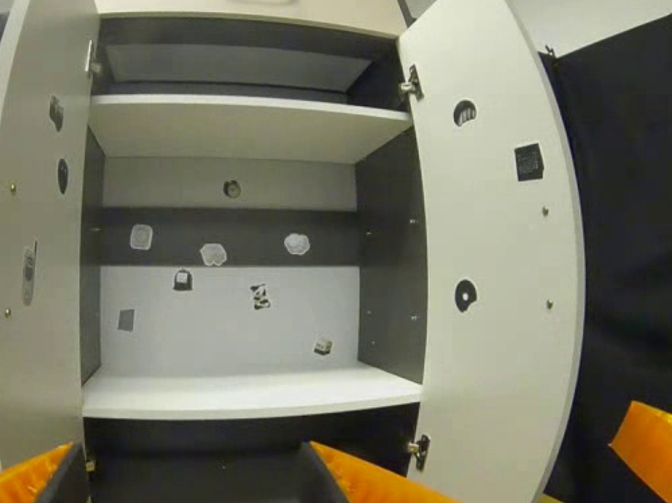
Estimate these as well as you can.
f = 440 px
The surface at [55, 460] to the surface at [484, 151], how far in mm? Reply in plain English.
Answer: The distance from the surface at [55, 460] to the surface at [484, 151] is 493 millimetres.
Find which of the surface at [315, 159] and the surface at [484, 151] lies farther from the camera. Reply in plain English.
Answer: Seen from the camera, of the surface at [315, 159] and the surface at [484, 151] the further one is the surface at [315, 159].
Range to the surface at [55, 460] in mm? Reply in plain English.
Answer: By my estimate, the surface at [55, 460] is 111 millimetres from the camera.
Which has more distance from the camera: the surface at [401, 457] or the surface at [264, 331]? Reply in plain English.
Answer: Of the two, the surface at [264, 331] and the surface at [401, 457], the farther is the surface at [264, 331].
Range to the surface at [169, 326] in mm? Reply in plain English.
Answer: The estimated depth of the surface at [169, 326] from the camera is 721 millimetres.
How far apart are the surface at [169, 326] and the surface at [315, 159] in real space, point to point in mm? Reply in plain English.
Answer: The surface at [315, 159] lies at a distance from the surface at [169, 326] of about 455 millimetres.
